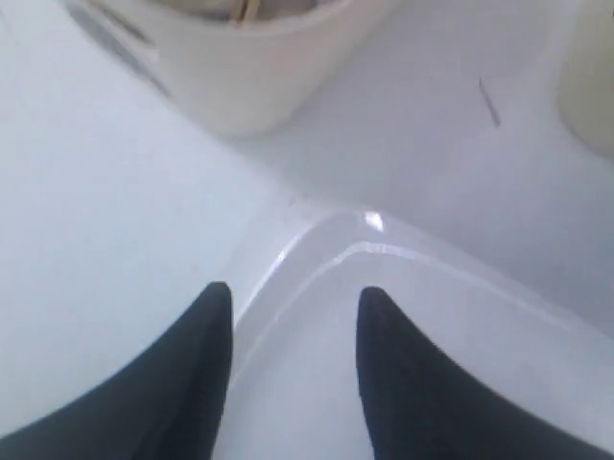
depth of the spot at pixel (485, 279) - 11.8 in
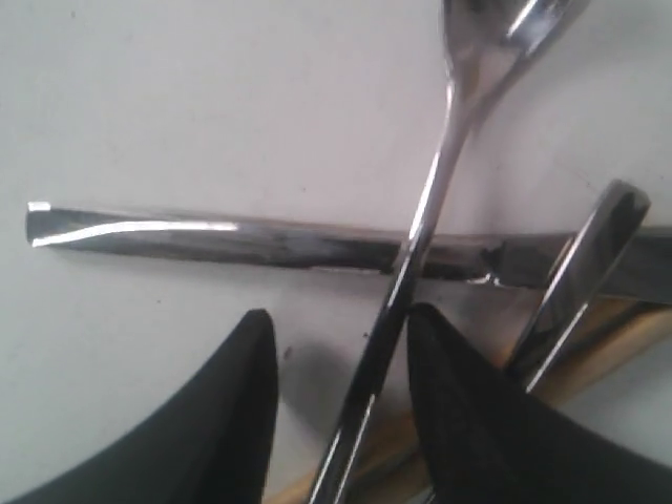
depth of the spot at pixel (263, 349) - 4.2 in
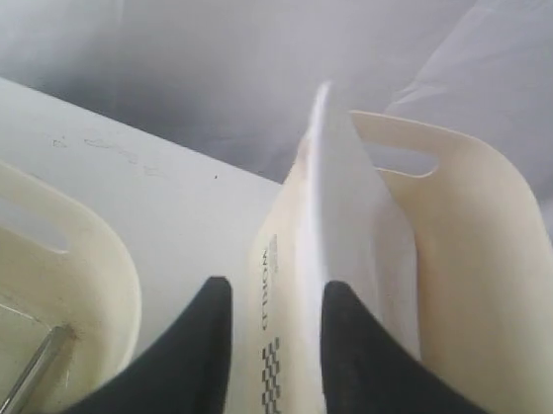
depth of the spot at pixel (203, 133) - 19.7 in
